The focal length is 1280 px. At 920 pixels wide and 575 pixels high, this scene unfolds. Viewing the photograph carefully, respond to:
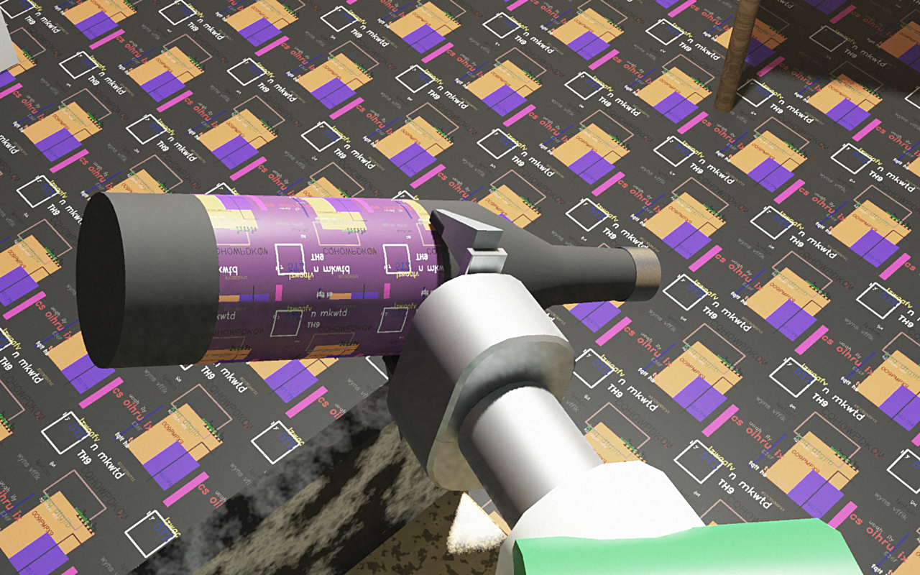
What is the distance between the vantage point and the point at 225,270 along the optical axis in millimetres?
539

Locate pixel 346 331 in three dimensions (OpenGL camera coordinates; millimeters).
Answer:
(-51, -20, -579)

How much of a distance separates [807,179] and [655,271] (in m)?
1.194

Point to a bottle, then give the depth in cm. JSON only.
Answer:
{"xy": [297, 275], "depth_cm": 55.6}

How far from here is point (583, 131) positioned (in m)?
1.861

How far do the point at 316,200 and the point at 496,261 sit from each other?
90 millimetres

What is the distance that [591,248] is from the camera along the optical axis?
681mm

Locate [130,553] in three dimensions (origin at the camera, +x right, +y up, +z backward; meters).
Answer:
(-0.374, -0.302, -1.450)

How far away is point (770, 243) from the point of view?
5.707ft

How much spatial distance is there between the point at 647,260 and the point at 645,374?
93.4cm

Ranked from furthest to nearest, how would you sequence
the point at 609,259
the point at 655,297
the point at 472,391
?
the point at 655,297
the point at 609,259
the point at 472,391

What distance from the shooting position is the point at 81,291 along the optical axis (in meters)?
0.573

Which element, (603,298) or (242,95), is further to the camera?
(242,95)

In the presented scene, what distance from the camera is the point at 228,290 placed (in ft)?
1.772

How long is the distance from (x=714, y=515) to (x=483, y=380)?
1.024 metres

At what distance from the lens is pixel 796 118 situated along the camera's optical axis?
1.884 metres

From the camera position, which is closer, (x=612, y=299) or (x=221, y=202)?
(x=221, y=202)

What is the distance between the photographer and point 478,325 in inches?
21.06
